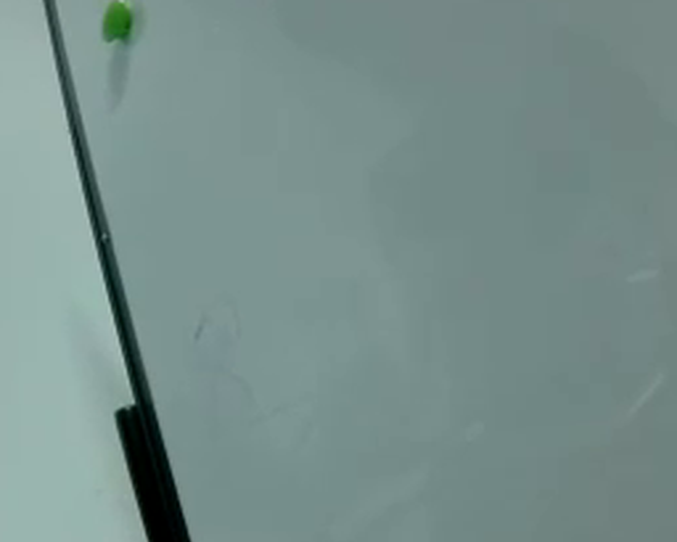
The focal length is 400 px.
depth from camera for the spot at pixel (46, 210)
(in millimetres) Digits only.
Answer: 658
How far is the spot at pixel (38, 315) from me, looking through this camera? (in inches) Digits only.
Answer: 21.8
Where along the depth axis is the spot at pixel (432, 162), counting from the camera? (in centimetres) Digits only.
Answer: 12.1
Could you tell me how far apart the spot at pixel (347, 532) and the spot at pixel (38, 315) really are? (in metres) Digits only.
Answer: 0.663
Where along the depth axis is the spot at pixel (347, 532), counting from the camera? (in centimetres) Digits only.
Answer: 12.8
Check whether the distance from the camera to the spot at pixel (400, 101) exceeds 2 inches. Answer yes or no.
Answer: yes
